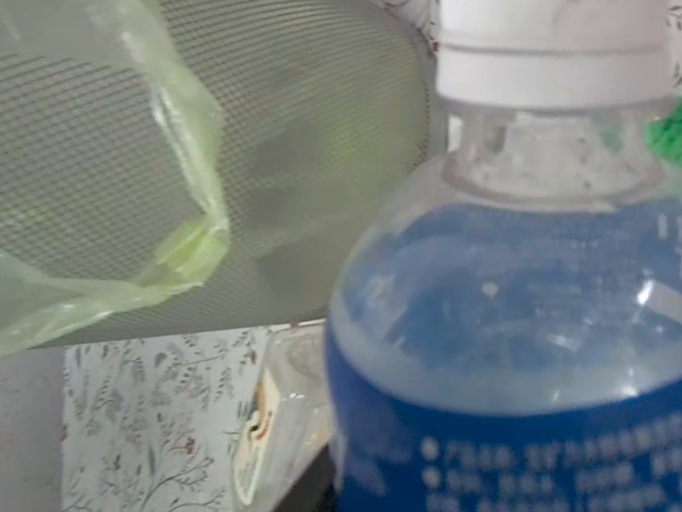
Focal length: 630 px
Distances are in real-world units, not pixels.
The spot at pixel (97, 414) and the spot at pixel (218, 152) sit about 55.1 cm from each other.
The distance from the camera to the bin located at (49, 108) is 26.5 cm.
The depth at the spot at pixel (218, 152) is 30.3 cm.
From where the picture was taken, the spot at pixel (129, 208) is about 30.4 cm away.
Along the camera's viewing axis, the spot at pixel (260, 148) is 33.7 cm out.
